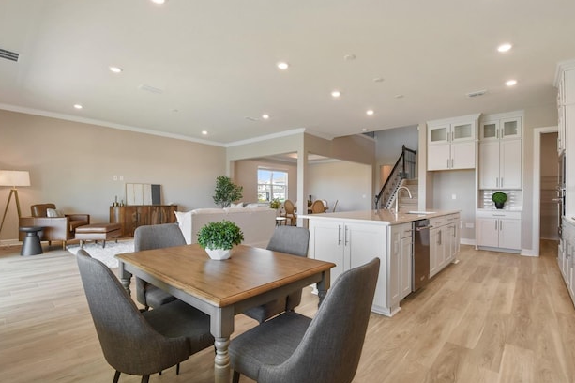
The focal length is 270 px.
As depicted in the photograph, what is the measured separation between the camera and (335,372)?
1.05m

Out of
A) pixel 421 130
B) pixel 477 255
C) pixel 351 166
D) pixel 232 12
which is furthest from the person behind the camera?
pixel 351 166

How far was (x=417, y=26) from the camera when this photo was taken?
8.85ft

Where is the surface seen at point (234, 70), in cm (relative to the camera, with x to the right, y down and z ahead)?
(-72, -165, 372)

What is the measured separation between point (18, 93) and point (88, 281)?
5.63 m

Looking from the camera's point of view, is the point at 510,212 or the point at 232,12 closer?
the point at 232,12

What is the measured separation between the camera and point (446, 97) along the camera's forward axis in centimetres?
466

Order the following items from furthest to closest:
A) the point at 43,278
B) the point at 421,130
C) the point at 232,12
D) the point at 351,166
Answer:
the point at 351,166 > the point at 421,130 > the point at 43,278 > the point at 232,12

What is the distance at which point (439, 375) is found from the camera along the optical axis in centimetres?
181

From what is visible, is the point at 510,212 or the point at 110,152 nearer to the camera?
the point at 510,212

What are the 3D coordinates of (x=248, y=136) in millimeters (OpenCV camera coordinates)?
(-1157, -1621, 8029)

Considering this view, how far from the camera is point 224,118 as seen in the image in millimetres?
6167

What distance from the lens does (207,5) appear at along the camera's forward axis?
2424mm

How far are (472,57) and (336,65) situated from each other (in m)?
1.63

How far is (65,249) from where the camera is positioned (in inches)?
212

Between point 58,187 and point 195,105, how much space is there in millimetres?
3772

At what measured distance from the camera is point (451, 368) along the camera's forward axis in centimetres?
187

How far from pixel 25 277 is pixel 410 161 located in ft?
32.4

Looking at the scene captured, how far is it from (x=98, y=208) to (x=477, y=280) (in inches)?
308

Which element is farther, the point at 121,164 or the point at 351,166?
the point at 351,166

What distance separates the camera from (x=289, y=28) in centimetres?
275

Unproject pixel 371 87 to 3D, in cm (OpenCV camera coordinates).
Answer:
(134, -165, 430)

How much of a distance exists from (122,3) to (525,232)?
23.5ft
